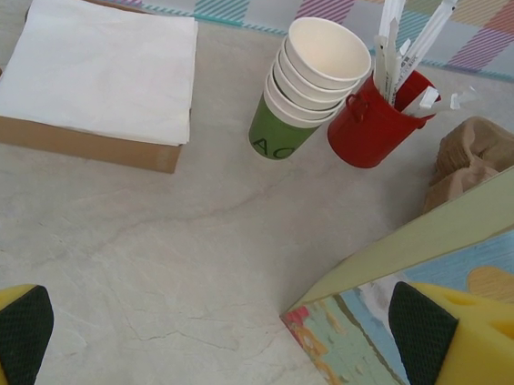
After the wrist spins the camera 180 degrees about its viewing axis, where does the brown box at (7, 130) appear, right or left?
Right.
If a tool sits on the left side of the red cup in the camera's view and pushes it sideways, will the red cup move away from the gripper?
Yes.
